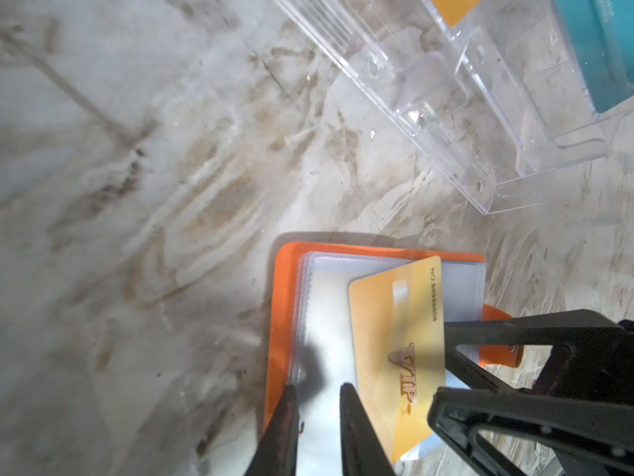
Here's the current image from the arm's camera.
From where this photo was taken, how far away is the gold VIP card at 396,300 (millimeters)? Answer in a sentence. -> The gold VIP card at 396,300 appears at a camera distance of 119 mm.
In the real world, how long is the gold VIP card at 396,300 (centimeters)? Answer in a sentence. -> End to end, the gold VIP card at 396,300 spans about 8.1 cm.
